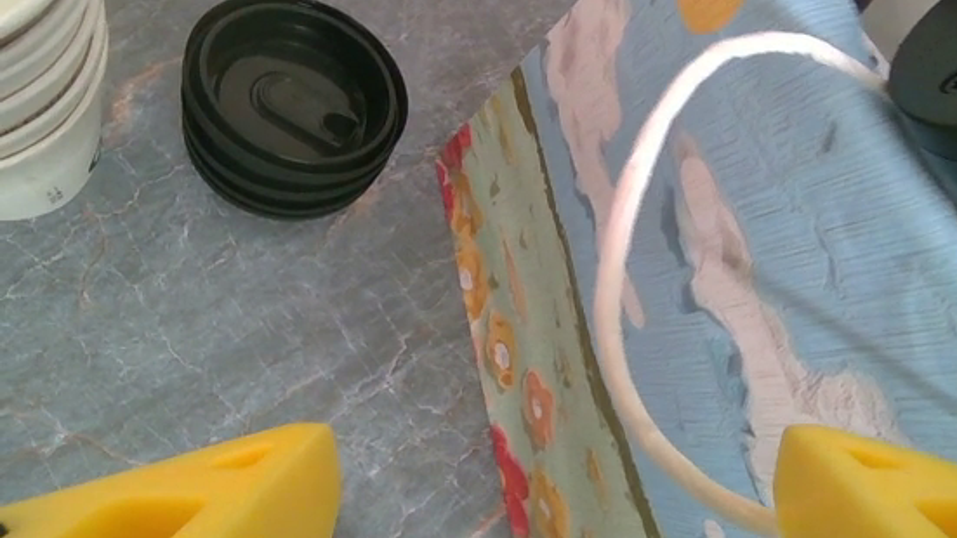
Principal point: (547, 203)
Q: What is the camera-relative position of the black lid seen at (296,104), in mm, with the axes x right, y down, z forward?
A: (-108, -42, 292)
